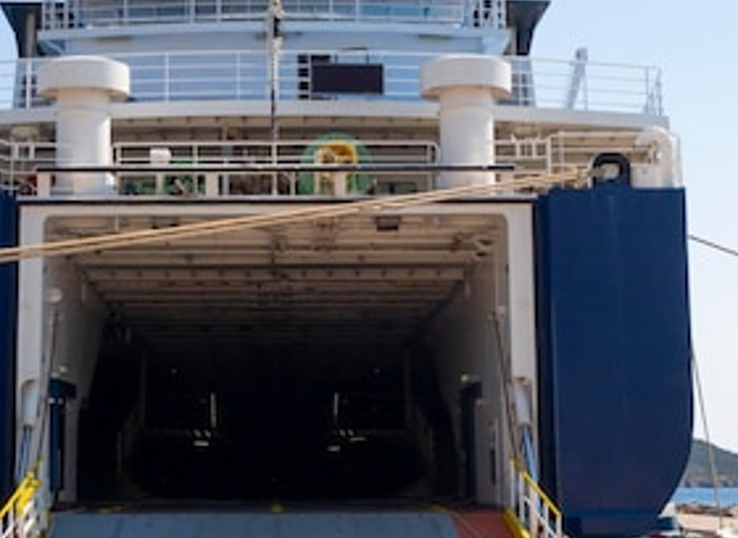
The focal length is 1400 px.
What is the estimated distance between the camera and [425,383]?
26.3 m

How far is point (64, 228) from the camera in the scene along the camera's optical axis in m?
15.6

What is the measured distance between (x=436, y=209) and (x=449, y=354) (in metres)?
7.63

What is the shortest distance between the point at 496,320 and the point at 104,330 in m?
7.32

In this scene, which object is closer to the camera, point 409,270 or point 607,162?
point 607,162

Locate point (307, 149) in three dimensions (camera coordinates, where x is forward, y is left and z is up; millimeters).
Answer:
(17425, 775, 1488)

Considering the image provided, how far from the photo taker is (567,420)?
1515 centimetres

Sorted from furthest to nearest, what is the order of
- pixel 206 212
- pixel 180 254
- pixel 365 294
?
pixel 365 294 > pixel 180 254 > pixel 206 212

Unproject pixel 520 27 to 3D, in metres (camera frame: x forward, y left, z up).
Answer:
(25.69, -2.72, 4.34)

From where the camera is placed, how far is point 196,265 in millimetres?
18225

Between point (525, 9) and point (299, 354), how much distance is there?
26.2ft

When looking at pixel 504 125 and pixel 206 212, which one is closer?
pixel 206 212

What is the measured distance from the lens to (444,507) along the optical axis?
683 inches

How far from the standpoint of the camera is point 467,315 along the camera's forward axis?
2004 centimetres

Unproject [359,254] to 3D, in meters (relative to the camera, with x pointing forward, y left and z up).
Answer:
(18.36, 0.13, 0.19)

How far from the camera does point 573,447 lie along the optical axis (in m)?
15.1

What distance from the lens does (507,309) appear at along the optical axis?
16.3 meters

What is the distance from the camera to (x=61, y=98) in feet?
52.4

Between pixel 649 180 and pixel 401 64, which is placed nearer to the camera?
pixel 649 180

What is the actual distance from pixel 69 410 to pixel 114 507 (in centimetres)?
175

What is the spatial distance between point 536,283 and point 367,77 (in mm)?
5480

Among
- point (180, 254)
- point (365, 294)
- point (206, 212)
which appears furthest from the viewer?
point (365, 294)

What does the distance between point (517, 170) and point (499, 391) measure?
3.05 m
